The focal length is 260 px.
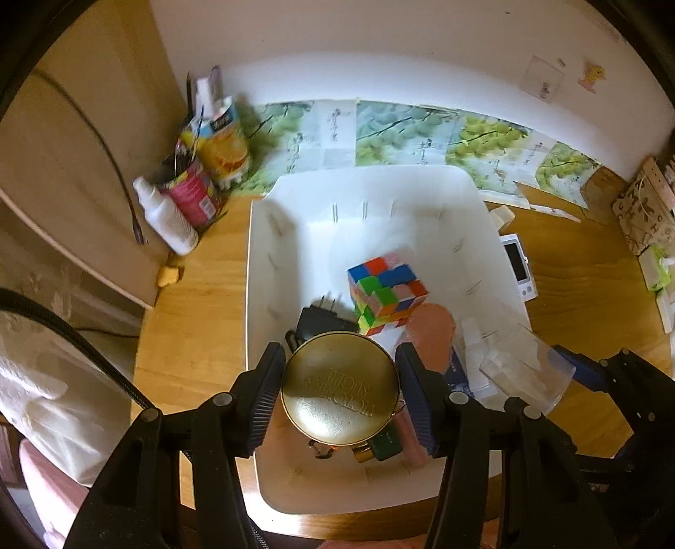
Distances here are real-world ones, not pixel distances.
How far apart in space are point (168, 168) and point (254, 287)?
0.208 meters

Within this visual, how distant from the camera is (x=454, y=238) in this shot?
0.308m

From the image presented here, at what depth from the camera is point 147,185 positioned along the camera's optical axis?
0.732ft

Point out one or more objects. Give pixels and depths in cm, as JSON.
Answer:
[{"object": "round gold tin", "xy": [341, 388], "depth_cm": 10.3}]

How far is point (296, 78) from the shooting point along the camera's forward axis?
0.277 metres

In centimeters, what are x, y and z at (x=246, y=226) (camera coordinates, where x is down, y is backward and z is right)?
(-7.7, -34.0, -12.9)

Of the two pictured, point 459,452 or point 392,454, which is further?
point 392,454

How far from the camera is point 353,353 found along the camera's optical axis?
0.107m

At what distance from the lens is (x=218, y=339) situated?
27.6 centimetres

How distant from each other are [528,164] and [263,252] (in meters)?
0.495

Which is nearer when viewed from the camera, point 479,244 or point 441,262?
point 479,244

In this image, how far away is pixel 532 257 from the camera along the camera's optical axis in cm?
30.6

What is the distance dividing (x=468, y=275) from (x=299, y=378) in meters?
0.253

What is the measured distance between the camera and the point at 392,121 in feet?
1.110

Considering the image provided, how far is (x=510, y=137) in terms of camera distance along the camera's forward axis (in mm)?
318

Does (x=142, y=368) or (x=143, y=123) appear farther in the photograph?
(x=142, y=368)

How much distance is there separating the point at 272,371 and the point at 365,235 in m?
0.253

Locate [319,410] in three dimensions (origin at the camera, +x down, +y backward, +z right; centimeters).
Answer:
(5.4, -10.1, -0.8)
